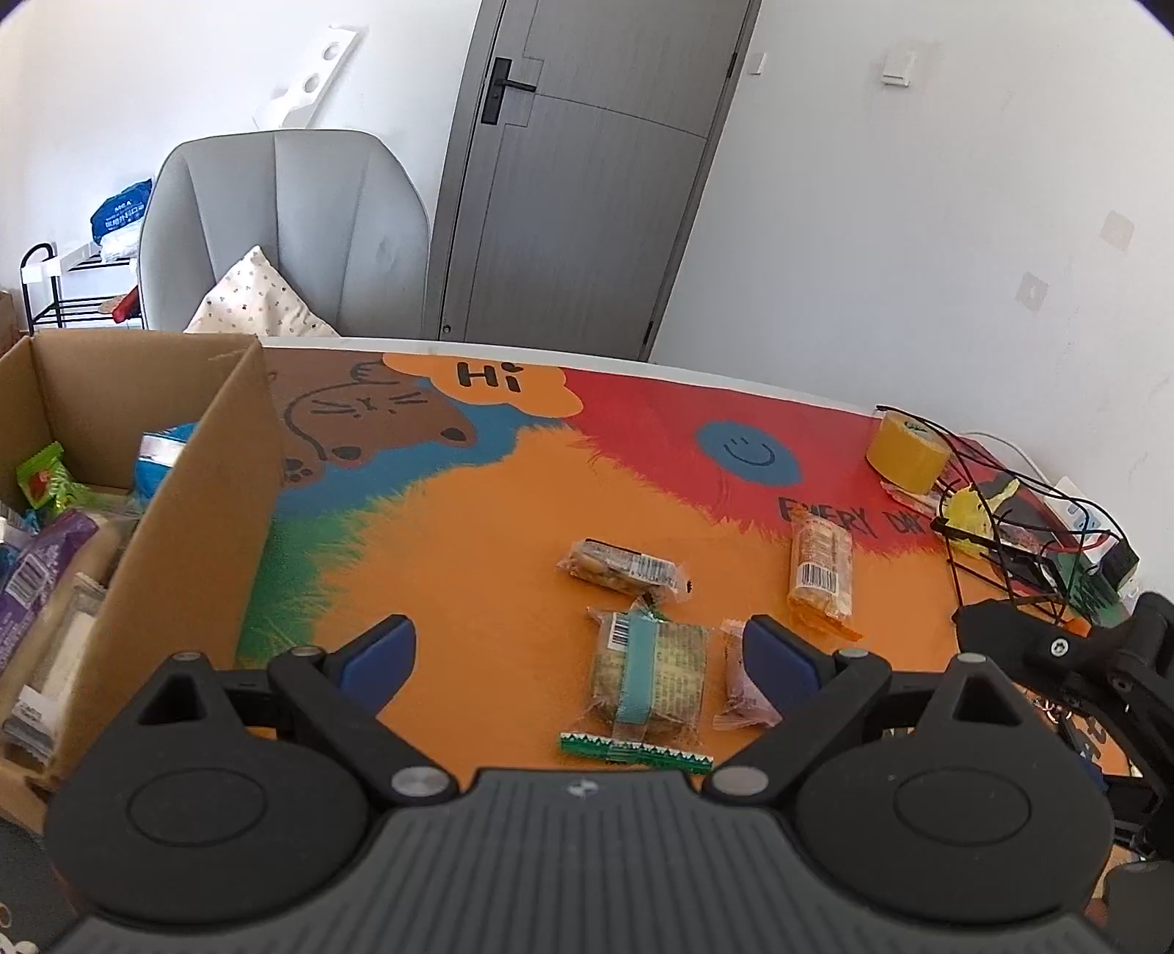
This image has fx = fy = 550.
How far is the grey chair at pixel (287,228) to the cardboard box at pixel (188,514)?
76.4cm.
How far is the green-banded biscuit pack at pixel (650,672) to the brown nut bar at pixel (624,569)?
6.2cm.
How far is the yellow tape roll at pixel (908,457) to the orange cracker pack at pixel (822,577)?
24.4cm.
